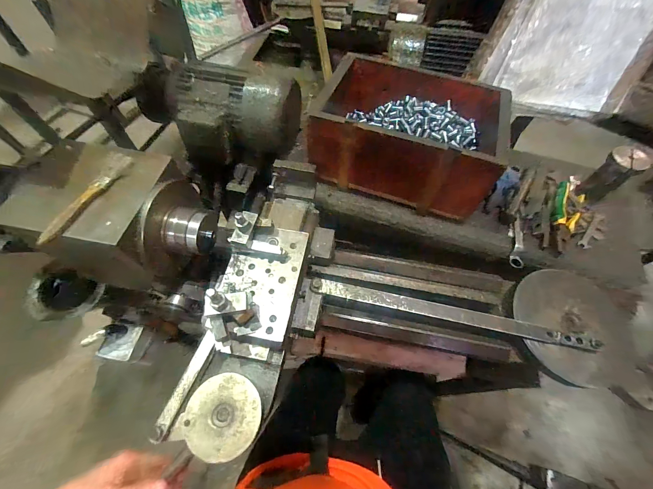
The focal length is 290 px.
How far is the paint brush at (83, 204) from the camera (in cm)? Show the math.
Edge pixels: (127, 155), (43, 245)
Real size across the view ~ 16.2 cm
Size in pixels = sqrt((127 - 43)**2 + (245 - 155)**2) = 123 px
Depth = focal length * real size / size in pixels = 290 * 16.2 / 123 = 38.2 cm
